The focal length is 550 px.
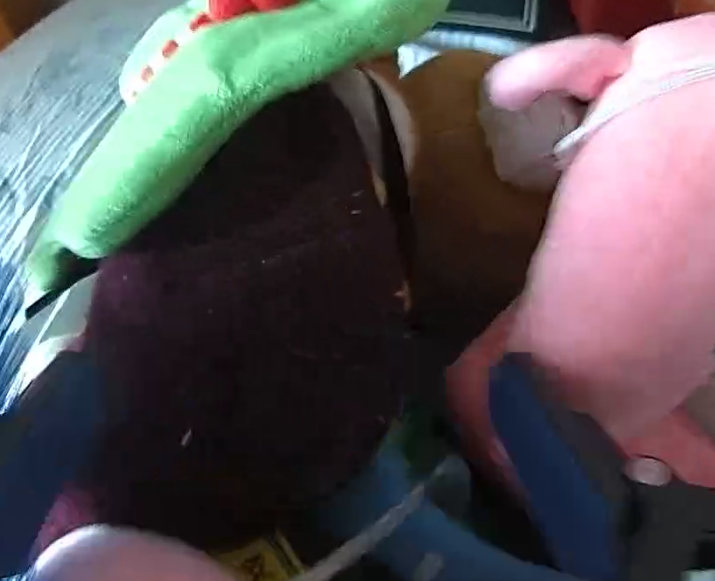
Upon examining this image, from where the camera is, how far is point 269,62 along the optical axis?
0.111 metres

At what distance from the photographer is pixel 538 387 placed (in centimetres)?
10.4

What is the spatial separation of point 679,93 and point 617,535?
0.080 meters

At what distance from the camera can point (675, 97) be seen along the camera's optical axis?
3.54 inches

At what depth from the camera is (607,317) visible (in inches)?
4.14

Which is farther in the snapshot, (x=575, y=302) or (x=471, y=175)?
(x=471, y=175)

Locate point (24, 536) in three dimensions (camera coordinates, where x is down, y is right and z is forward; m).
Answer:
(0.044, -0.054, 0.074)

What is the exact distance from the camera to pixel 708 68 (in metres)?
0.086

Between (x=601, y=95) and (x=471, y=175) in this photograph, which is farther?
(x=471, y=175)

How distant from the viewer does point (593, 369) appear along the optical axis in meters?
0.109

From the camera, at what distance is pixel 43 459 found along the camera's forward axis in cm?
8.3

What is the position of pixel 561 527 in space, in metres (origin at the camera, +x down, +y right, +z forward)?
(0.039, 0.034, 0.079)

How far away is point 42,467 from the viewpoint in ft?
0.269

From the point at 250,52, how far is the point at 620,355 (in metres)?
0.105

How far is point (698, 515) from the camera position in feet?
0.206

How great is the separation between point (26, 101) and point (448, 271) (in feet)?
1.284

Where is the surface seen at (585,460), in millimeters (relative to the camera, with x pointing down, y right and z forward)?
(28, 36, 78)

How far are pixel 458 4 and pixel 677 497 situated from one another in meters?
0.330
